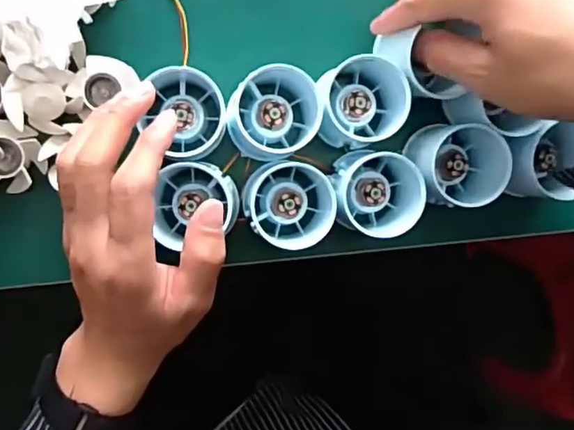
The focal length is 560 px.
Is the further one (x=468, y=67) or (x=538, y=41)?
(x=468, y=67)

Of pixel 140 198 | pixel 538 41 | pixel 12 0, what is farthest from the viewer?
pixel 12 0

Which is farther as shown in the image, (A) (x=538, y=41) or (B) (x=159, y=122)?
(B) (x=159, y=122)

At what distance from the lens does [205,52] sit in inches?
14.40

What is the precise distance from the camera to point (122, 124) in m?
0.29

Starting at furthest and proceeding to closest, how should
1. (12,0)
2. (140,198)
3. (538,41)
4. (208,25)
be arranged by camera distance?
(208,25) > (12,0) > (140,198) > (538,41)

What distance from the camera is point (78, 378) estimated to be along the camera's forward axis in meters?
0.34

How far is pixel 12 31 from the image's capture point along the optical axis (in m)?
0.31

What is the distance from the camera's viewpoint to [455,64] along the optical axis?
301 millimetres

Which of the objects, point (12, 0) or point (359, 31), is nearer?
point (12, 0)

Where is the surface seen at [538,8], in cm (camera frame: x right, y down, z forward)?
(11.3, -9.3, 25.4)

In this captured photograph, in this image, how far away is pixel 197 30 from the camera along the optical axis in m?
0.36

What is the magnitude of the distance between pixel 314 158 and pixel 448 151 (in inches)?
3.47

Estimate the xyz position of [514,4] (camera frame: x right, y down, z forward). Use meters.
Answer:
(0.105, -0.097, 0.259)

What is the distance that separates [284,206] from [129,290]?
0.11 metres

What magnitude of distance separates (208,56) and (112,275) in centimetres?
16.1

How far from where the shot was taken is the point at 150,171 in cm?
28.6

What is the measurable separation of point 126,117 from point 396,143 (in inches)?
7.39

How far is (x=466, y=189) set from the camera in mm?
384

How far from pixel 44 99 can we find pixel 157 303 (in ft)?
0.46

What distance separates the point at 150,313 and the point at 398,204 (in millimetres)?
180

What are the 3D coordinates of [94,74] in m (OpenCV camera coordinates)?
(-0.118, -0.086, 0.339)

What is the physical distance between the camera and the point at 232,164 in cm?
37.0
